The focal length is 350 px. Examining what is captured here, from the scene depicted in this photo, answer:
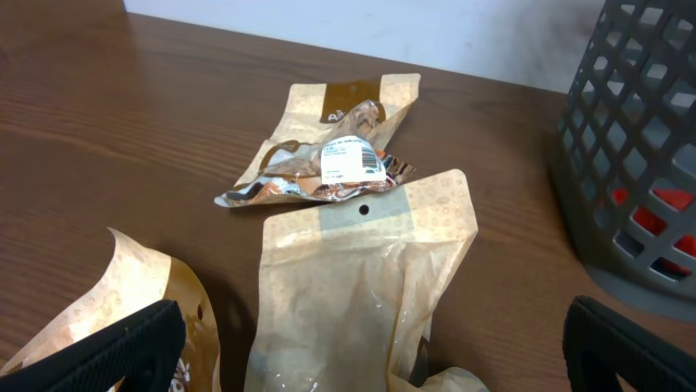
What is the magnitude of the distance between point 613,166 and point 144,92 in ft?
1.566

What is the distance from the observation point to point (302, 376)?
17.6 cm

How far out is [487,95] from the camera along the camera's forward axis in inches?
19.65

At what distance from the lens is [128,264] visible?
0.205m

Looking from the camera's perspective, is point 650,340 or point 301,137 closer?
point 650,340

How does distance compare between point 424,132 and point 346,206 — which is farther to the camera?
point 424,132

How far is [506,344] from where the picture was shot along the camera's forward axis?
0.747 feet

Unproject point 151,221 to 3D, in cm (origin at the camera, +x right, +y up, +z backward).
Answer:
(-15.6, -1.9, -27.6)

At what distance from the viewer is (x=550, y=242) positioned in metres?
0.298

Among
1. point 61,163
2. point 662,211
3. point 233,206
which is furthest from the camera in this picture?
point 61,163

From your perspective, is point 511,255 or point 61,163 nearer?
point 511,255

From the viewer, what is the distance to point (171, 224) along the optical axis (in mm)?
275

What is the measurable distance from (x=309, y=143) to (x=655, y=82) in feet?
0.900

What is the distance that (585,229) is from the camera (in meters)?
0.274

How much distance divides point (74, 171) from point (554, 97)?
596 millimetres

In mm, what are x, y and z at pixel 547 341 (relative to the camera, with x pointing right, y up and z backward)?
(130, -95, -232)

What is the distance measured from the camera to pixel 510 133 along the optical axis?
427 mm

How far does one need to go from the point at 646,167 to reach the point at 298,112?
0.320 meters

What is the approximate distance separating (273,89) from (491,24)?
32.2cm

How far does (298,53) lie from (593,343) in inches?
21.62

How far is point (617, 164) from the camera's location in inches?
9.45

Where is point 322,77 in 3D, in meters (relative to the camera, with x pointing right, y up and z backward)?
(-0.039, 0.166, -0.492)

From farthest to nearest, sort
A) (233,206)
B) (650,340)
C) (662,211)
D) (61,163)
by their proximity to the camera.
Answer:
1. (61,163)
2. (233,206)
3. (662,211)
4. (650,340)
